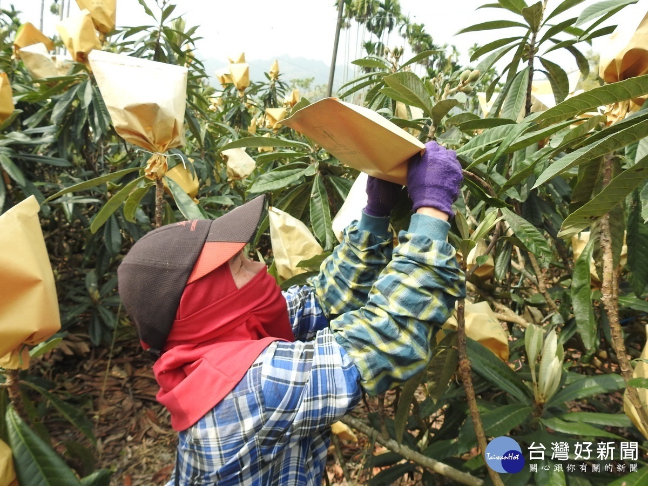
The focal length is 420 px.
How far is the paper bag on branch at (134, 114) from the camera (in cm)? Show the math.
Edge pixels: (147, 59), (148, 178)
Real size ~ 34.8 cm
Size in pixels = sqrt((148 - 147)**2 + (178 - 59)**2) = 119 px
Distance = focal length * real size / size in pixels = 420 * 34.8 / 119 = 122.8 cm
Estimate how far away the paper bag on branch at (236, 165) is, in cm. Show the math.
Edge pixels: (235, 148), (244, 178)
Real size ~ 16.4 cm
Size in pixels = sqrt((244 - 235)**2 + (178 - 148)**2) = 31 px
Distance = focal length * real size / size in pixels = 420 * 16.4 / 31 = 222.2 cm
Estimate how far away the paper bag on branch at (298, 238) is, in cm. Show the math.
Edge pixels: (284, 211), (284, 279)
Real size ~ 22.2 cm
Size in pixels = 279 - 211 = 68 px
Distance = focal length * real size / size in pixels = 420 * 22.2 / 68 = 137.1 cm
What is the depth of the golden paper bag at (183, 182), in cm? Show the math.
Edge pixels: (168, 170), (196, 195)
Real size ~ 15.2 cm
Size in pixels = sqrt((196 - 168)**2 + (195 - 170)**2) = 38 px
Distance = focal length * real size / size in pixels = 420 * 15.2 / 38 = 168.0 cm
